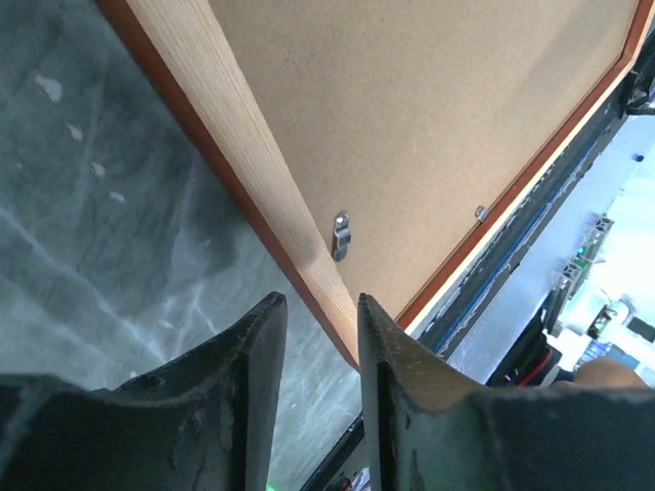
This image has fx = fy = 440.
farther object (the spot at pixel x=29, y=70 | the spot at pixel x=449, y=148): the spot at pixel x=449, y=148
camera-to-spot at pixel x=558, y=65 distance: 10.2 inches
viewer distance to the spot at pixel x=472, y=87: 7.7 inches
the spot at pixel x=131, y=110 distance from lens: 4.1 inches
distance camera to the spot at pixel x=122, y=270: 4.9 inches
